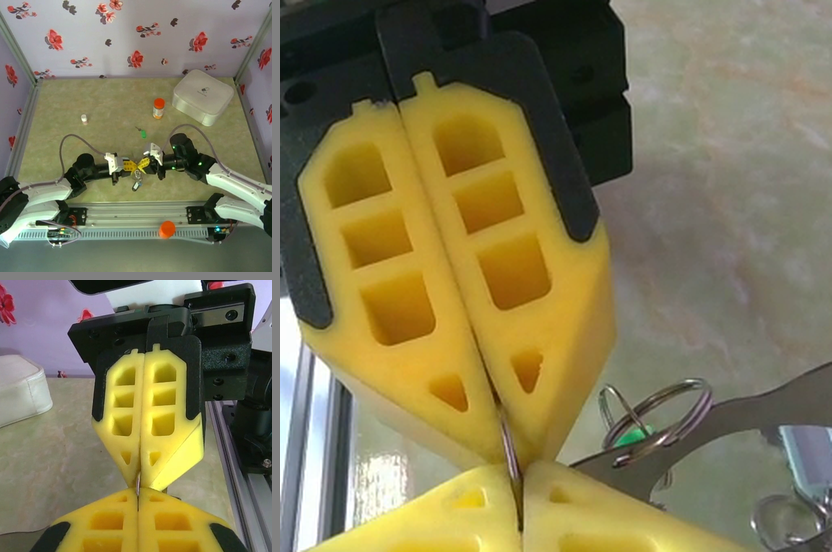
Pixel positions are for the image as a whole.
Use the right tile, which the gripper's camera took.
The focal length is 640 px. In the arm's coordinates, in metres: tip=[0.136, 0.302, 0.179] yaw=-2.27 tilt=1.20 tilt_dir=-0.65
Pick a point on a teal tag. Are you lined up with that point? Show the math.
Teal tag: at (821, 463)
Spot straight below the gripper: (520, 496)
Gap right in the picture: about 0.094 m
Gap up in the picture: about 0.066 m
Picture right, in the arm's axes = (cos(yaw), sin(yaw)) = (cos(-2.27), sin(-2.27)) = (-0.644, -0.765)
Picture up, in the arm's axes = (-sin(yaw), cos(yaw)) = (0.765, -0.644)
Move = gap right * picture right + gap up * picture up = 0.094 * (-0.644, -0.765) + 0.066 * (0.765, -0.644) = (-0.010, -0.114) m
Goal = tip + move = (0.136, 0.302) + (-0.010, -0.114) = (0.126, 0.188) m
Distance to move = sqrt((-0.010)^2 + (-0.114)^2) = 0.114 m
Lined up (within 0.02 m)? 0.114 >= 0.02, so no
